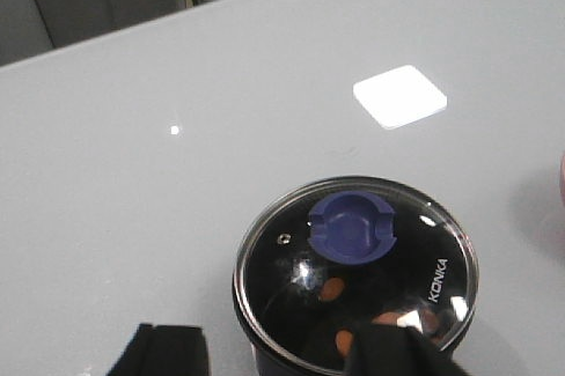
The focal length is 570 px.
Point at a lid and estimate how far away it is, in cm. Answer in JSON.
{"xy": [346, 252], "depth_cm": 36.1}
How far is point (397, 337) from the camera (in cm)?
11.3
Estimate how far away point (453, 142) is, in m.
0.621
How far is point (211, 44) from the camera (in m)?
0.805
